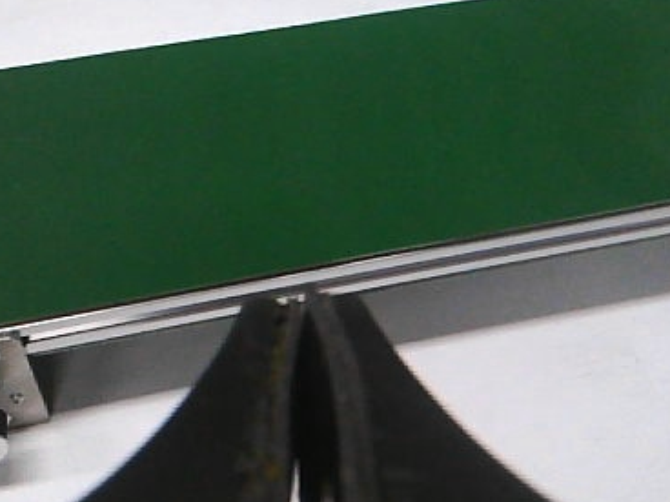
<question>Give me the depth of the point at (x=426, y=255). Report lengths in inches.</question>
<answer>Maybe 14.4 inches.</answer>
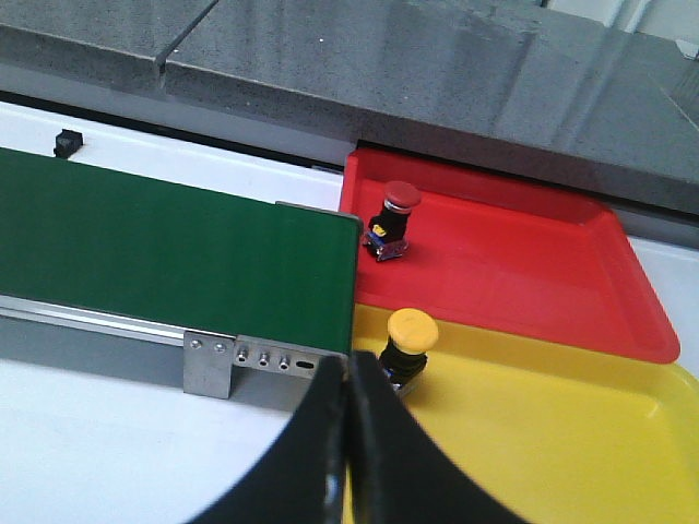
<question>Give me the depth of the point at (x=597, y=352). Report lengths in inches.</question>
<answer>Maybe 18.1 inches.</answer>
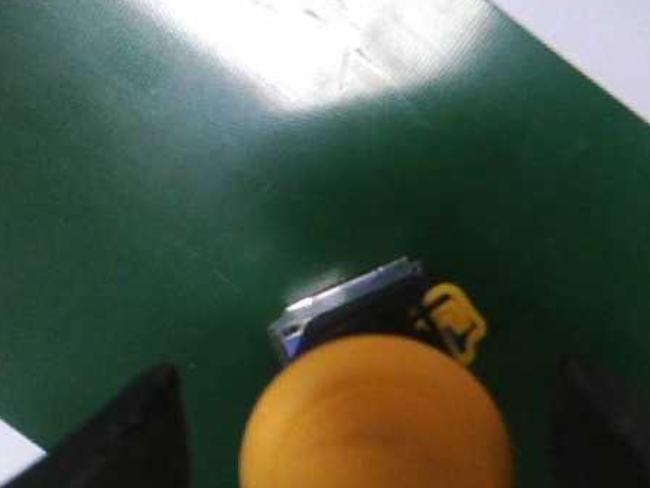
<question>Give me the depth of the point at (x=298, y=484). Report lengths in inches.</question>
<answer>Maybe 4.2 inches.</answer>
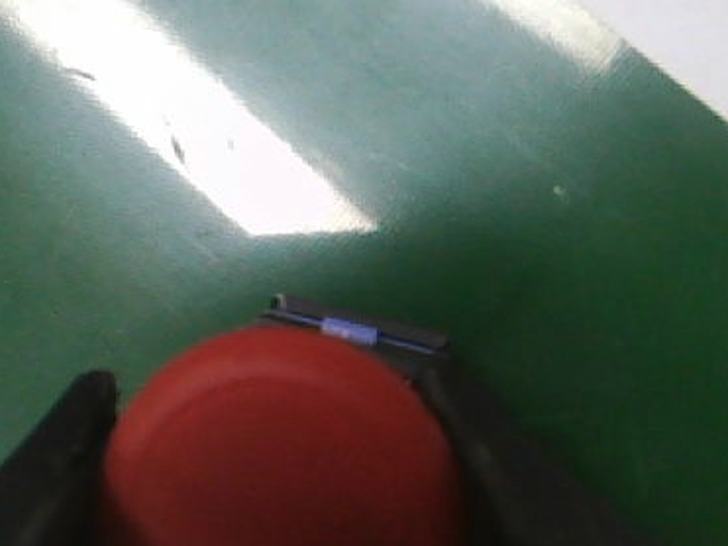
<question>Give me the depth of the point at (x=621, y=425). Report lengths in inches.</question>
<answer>Maybe 7.0 inches.</answer>
